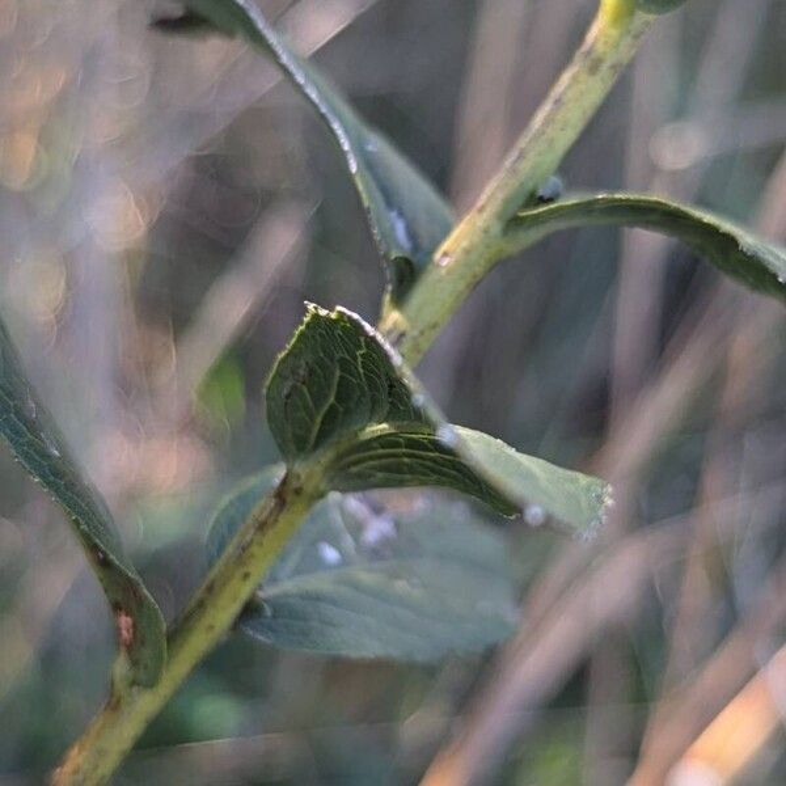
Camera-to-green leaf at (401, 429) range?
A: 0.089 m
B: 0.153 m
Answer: B: 0.153 m
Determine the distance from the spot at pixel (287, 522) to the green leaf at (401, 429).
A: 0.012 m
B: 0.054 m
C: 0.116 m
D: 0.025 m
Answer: D: 0.025 m
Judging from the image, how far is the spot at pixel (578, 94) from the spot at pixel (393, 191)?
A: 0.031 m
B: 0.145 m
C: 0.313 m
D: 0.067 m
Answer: A: 0.031 m
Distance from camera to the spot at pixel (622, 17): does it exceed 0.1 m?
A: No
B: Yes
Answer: B: Yes
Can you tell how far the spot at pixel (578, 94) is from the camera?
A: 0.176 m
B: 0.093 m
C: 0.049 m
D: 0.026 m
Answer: A: 0.176 m
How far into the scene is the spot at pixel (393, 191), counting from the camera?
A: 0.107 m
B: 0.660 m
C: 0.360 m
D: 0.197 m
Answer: D: 0.197 m
